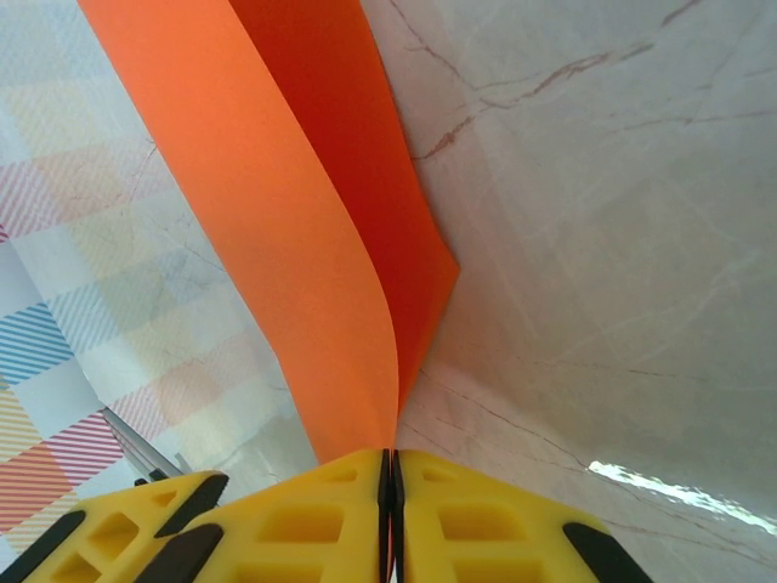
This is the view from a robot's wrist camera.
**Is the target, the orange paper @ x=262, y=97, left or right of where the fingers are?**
Left.

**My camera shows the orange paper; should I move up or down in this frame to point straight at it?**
Up.

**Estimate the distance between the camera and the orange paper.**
Roughly 0.103 meters.

